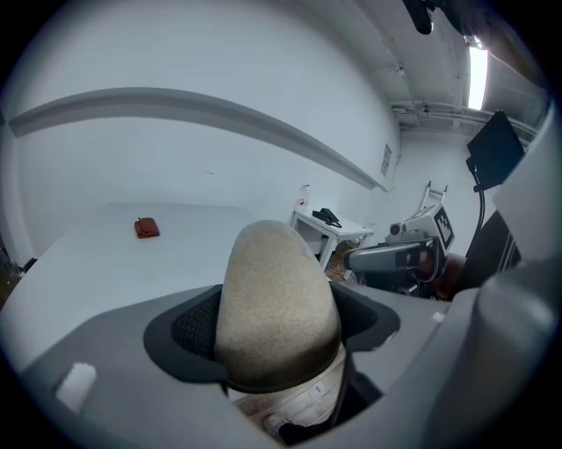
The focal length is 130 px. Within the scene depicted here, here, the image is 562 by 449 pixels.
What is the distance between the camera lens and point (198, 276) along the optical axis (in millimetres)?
306

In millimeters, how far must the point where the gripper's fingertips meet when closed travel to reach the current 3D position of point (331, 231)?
980

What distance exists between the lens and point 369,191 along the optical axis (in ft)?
6.858

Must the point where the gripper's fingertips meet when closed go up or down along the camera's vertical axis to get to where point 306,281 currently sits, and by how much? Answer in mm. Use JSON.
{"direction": "up", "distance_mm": 20}

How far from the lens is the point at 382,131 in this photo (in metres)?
1.553

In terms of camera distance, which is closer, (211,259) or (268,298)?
(268,298)

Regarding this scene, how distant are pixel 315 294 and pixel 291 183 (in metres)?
1.249

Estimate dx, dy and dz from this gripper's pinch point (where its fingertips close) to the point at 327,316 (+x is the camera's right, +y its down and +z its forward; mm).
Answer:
(17, -2, -47)

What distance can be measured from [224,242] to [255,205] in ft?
2.233

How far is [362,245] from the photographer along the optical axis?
143.3 cm

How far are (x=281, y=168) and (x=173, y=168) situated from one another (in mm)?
855

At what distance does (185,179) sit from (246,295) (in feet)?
3.395

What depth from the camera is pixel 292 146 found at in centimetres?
110.2

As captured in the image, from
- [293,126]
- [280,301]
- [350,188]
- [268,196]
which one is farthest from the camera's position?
[350,188]

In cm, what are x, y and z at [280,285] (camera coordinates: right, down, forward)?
(0.0, 3.3, 6.8)

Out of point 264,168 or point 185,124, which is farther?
point 264,168

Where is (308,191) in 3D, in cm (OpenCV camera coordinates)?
(28.8, -34.2, 135.4)

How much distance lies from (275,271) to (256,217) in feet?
3.732

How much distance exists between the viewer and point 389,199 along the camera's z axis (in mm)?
2383

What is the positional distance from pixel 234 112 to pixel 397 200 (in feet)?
10.413

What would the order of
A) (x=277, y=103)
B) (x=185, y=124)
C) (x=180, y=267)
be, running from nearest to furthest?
(x=180, y=267) → (x=185, y=124) → (x=277, y=103)

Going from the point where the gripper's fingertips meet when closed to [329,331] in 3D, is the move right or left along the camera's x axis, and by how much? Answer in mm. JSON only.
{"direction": "right", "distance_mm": 19}

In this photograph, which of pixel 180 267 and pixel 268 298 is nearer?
pixel 268 298

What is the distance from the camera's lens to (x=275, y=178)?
1.140 meters

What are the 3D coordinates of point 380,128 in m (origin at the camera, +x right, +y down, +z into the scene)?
(1.550, -1.497, 1.504)

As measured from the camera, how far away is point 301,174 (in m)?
1.258

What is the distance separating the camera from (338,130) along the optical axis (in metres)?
1.122
